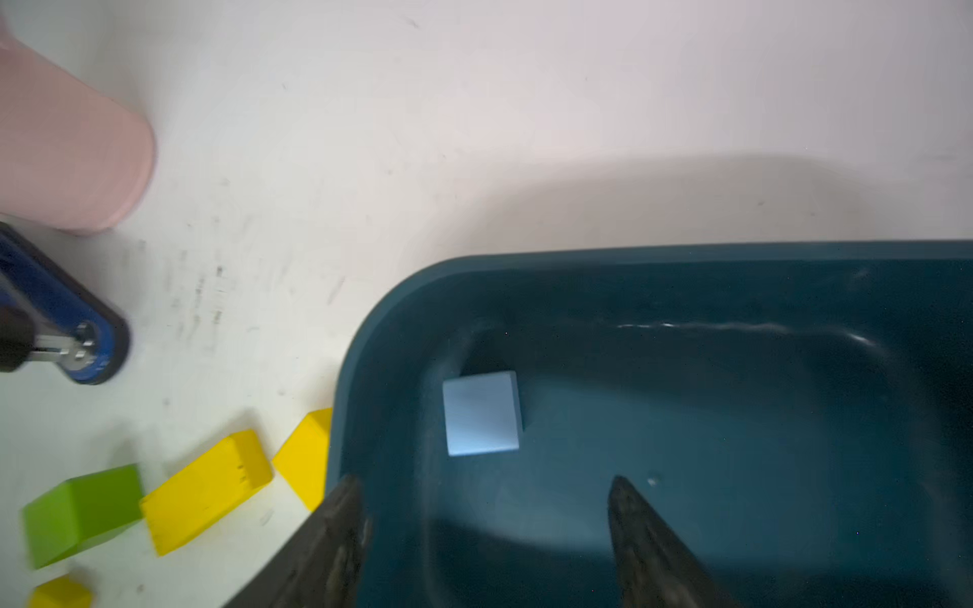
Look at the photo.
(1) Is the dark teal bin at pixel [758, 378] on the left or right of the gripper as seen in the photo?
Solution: Right, that's it.
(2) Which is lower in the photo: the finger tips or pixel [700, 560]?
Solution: In the photo, pixel [700, 560] appears lower than the finger tips.
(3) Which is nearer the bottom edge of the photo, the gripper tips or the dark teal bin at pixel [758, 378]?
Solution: The gripper tips are nearer the bottom of the photo than the dark teal bin at pixel [758, 378].
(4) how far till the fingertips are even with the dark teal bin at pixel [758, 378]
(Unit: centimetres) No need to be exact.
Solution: 6 centimetres in the pointing direction.
